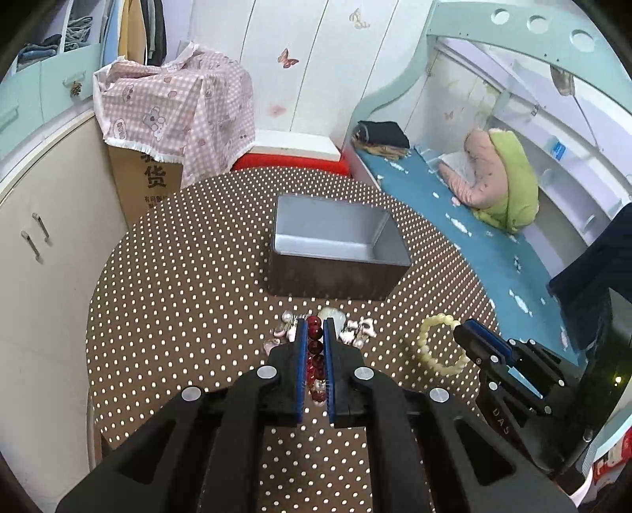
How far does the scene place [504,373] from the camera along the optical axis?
12.2 cm

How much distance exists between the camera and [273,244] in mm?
220

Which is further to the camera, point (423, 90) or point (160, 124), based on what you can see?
point (423, 90)

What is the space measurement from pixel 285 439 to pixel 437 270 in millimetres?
320

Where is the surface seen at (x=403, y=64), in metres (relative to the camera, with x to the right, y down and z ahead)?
(0.566, -1.320, 1.131)

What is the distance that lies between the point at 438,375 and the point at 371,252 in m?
0.189

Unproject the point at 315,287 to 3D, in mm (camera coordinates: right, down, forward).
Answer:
(-2, 24, 259)

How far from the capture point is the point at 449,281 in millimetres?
349

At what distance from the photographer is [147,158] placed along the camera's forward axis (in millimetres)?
720

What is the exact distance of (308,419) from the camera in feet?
0.615

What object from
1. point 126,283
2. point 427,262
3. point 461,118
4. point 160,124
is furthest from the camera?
point 461,118

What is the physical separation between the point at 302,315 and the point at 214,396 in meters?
0.196

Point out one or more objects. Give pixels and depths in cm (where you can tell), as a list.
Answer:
- round brown polka-dot table [178, 296]: 23.4 cm
- pink checked cloth [174, 115]: 59.0 cm
- open dark box [336, 272]: 24.1 cm
- red bead bracelet [315, 347]

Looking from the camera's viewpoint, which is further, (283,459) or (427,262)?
(427,262)

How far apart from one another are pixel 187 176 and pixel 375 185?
0.882 m

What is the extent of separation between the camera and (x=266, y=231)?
12.89 inches

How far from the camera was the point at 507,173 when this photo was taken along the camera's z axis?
1.036 meters

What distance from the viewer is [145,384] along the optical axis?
165 mm
